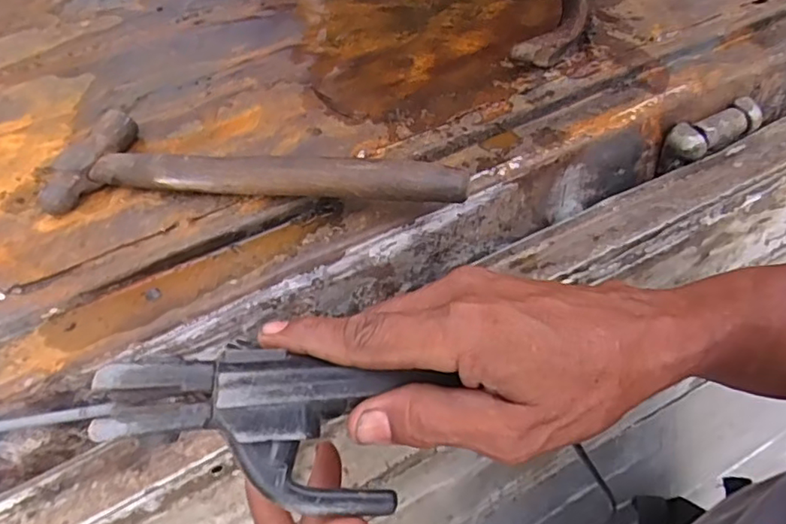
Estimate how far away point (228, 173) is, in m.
0.370
